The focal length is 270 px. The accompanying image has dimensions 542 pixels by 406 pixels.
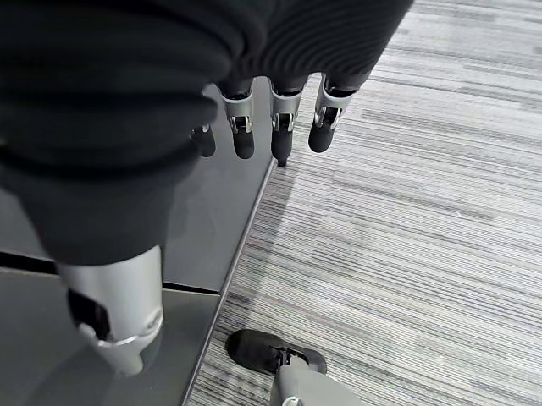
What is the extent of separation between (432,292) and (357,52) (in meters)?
0.581

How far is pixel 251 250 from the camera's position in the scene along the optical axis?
0.602 m

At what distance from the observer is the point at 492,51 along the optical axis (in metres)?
0.719

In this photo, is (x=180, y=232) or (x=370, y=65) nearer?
(x=370, y=65)

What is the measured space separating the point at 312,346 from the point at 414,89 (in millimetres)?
688

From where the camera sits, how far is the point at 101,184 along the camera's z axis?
0.178ft

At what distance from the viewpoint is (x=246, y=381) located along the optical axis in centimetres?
51.8

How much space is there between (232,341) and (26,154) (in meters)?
0.546

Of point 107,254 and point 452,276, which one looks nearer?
point 107,254

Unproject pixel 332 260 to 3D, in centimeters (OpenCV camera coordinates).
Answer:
(15.8, 9.6, 57.1)

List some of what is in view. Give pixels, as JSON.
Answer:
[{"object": "dark cabinet", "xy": [212, 212]}]

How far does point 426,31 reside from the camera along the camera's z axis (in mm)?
778

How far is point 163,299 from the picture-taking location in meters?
0.205

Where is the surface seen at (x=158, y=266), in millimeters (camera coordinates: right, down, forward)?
(-31, 16, 84)

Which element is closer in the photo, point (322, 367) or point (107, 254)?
point (107, 254)

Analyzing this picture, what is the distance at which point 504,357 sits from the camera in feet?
1.555

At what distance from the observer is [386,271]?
548 mm

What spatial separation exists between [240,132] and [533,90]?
0.888 meters
